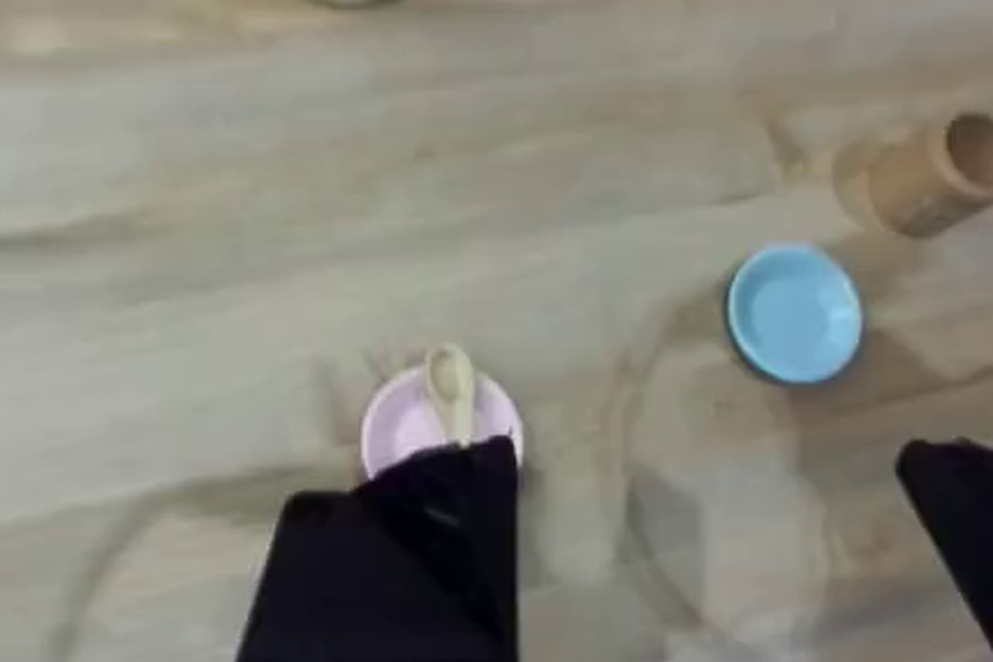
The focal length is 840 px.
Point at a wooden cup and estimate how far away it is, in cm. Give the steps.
Pixel: (938, 177)
Edges: (919, 131), (964, 217)
Size in the image = sqrt((964 - 919)^2 + (217 - 131)^2) = 97 px
Actual size ≈ 5.4 cm
Depth = focal length * actual size / size in the image = 840 * 5.4 / 97 = 46.8 cm
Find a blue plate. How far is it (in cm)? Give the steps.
Pixel: (795, 320)
Edges: (795, 246), (795, 383)
Size in the image = 383 - 246 = 137 px
Actual size ≈ 7.8 cm
Depth = focal length * actual size / size in the image = 840 * 7.8 / 137 = 47.8 cm
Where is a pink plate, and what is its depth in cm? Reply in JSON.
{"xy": [399, 424], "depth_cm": 41.2}
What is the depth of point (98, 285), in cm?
40.1
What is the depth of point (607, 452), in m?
0.437
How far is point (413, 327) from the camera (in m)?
0.429
